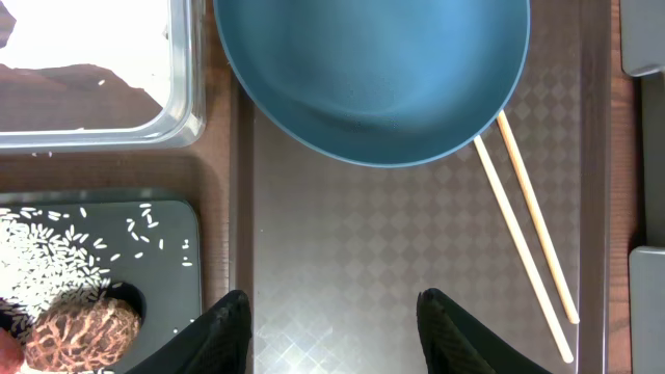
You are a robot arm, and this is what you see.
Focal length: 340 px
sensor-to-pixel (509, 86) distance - 8.7 inches
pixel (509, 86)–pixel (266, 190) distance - 7.0 inches
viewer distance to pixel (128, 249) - 8.8 inches
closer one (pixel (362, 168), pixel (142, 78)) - Pixel (142, 78)
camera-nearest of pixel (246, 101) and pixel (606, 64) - Pixel (246, 101)
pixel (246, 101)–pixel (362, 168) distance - 3.8 inches
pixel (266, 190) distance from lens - 9.4 inches
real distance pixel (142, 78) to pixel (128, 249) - 4.4 inches
